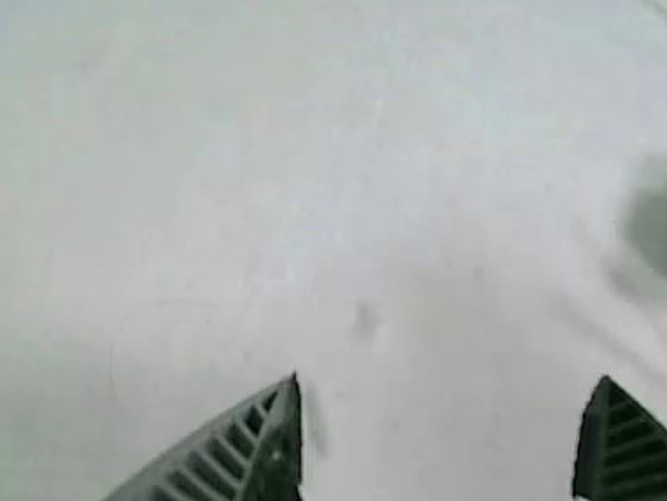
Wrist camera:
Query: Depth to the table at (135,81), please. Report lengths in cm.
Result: That's 30.6 cm.
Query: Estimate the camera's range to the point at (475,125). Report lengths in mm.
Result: Roughly 305 mm from the viewpoint.
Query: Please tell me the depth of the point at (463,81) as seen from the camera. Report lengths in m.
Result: 0.320 m.
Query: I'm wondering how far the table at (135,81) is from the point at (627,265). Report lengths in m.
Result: It's about 0.194 m.
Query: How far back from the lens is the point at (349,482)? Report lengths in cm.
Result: Roughly 21.6 cm from the viewpoint.
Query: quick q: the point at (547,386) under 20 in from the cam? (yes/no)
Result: yes
